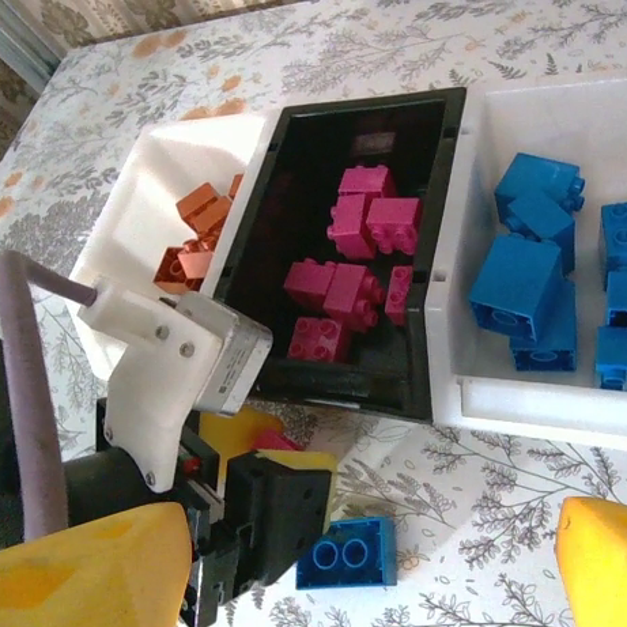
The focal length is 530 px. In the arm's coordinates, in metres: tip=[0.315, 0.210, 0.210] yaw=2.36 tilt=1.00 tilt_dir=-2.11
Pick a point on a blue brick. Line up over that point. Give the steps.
Blue brick: pixel (355, 556)
Going straight down, the gripper lands at: (515, 587)
Gap right in the image: about -0.073 m
Gap up in the image: about 0.016 m
Image right, in the arm's axes = (cos(yaw), sin(yaw)) = (cos(2.36), sin(2.36)) = (-0.710, 0.704)
Image up, in the arm's axes = (-sin(yaw), cos(yaw)) = (-0.704, -0.710)
Move = gap right * image right + gap up * image up = -0.073 * (-0.710, 0.704) + 0.016 * (-0.704, -0.710) = (0.041, -0.063) m
Goal = tip + move = (0.315, 0.210) + (0.041, -0.063) = (0.356, 0.147) m
Length of the move = sqrt(0.041^2 + (-0.063)^2) = 0.075 m
Lined up before moving (within 0.02 m)? 0.075 >= 0.02, so no
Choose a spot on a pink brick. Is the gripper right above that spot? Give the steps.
Pink brick: pixel (395, 216)
Going straight down, the gripper lands at: (515, 587)
Gap right in the image: about -0.037 m
Gap up in the image: about 0.206 m
Image right, in the arm's axes = (cos(yaw), sin(yaw)) = (cos(2.36), sin(2.36)) = (-0.710, 0.704)
Image up, in the arm's axes = (-sin(yaw), cos(yaw)) = (-0.704, -0.710)
Move = gap right * image right + gap up * image up = -0.037 * (-0.710, 0.704) + 0.206 * (-0.704, -0.710) = (-0.119, -0.172) m
Goal = tip + move = (0.315, 0.210) + (-0.119, -0.172) = (0.196, 0.038) m
Length of the move = sqrt((-0.119)^2 + (-0.172)^2) = 0.209 m
Lined up (within 0.02 m)? 0.209 >= 0.02, so no
